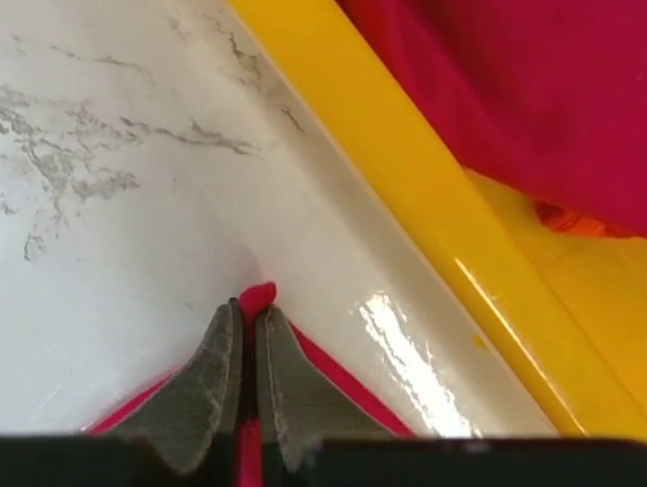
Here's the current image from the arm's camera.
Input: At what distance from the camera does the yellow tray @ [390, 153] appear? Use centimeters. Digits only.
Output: 9.2
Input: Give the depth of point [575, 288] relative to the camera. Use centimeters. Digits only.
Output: 15.9
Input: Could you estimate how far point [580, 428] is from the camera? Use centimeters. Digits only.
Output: 9.7
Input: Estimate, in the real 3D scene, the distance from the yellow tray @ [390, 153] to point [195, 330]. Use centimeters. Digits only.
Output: 8.1
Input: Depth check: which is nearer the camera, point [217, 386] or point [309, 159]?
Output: point [217, 386]
